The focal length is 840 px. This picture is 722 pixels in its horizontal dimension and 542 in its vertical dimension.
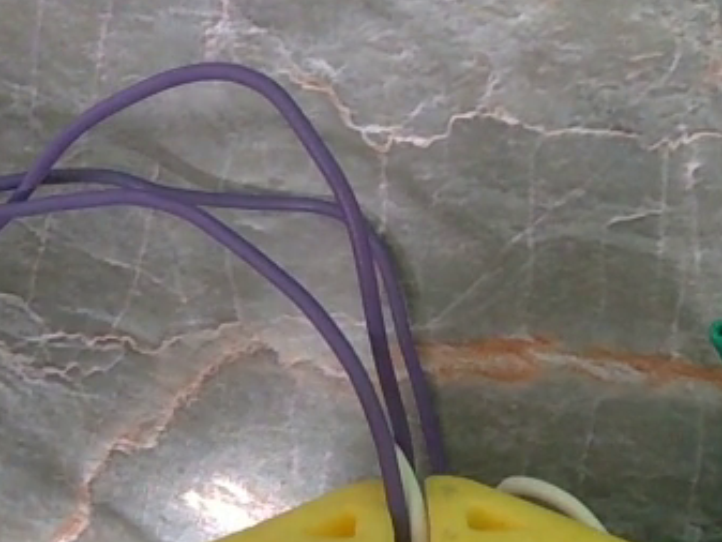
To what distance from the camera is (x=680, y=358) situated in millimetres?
103

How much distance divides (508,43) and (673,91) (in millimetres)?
21

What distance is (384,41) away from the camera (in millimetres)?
107

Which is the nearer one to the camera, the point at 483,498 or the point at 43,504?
the point at 483,498

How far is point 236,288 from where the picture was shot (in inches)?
4.49

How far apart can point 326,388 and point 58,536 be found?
1.76 inches

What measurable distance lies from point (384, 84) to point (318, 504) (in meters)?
0.053

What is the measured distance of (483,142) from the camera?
105 mm

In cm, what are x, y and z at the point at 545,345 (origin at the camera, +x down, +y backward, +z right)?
(0.9, -10.6, 2.3)

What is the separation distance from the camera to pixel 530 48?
0.103 meters

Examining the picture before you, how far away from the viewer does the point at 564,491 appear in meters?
0.107

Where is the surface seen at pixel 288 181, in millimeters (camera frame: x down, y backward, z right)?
(-12, -111, -10)

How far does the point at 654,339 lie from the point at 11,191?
0.293ft

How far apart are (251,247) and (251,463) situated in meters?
0.029

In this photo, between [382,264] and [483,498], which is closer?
[483,498]

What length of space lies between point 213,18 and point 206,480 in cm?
6.2

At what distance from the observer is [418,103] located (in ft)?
0.350

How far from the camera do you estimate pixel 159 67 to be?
0.373 ft

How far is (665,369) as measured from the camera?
103 mm

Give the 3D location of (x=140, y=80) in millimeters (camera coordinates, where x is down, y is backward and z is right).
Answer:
(-26, -114, -30)
